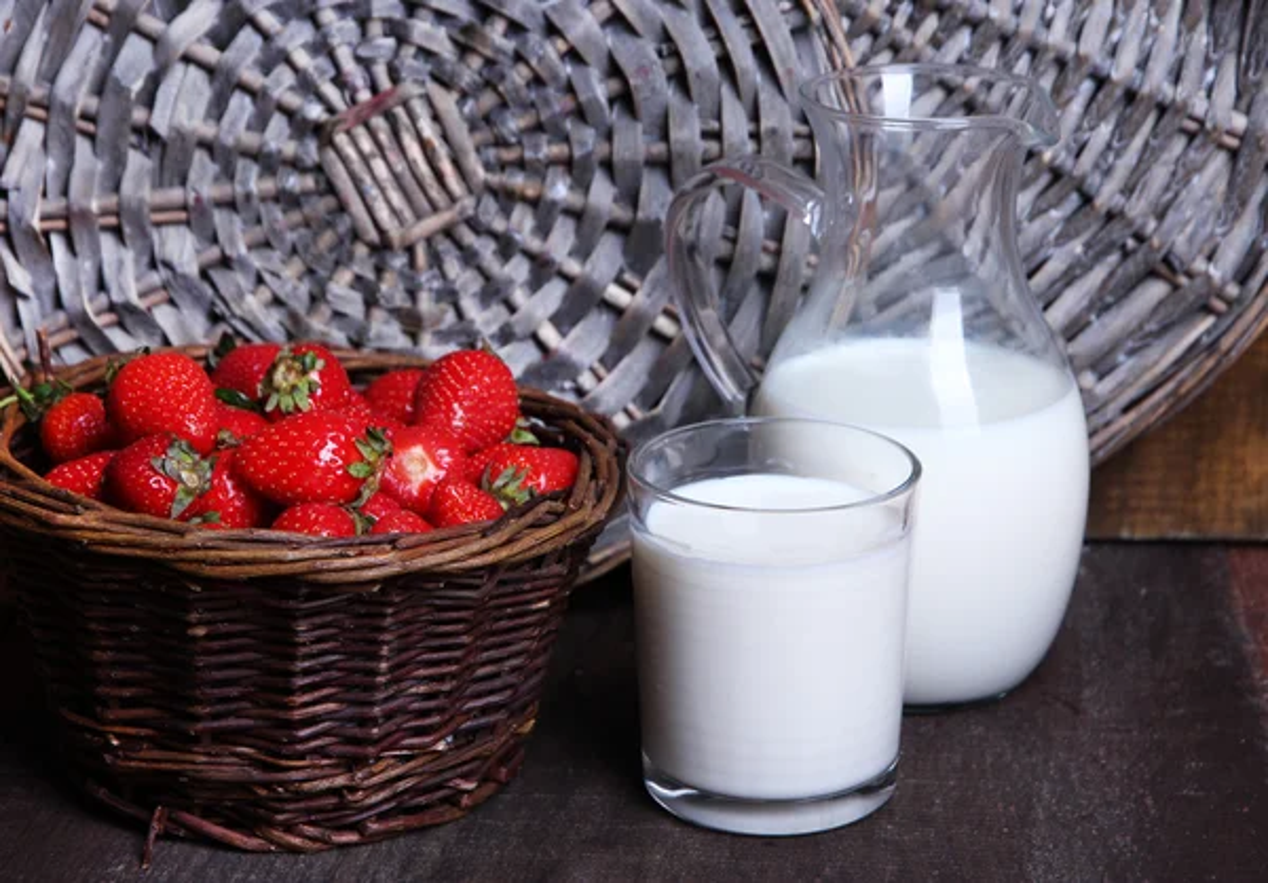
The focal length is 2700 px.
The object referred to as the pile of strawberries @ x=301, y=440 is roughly 16.6 centimetres long.
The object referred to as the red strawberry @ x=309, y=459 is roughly 4.3 centimetres long.
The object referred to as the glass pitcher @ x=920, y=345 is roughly 20.8 centimetres long.
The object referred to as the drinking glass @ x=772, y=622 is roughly 12.7 centimetres long.
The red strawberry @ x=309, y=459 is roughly 2.6 centimetres across.
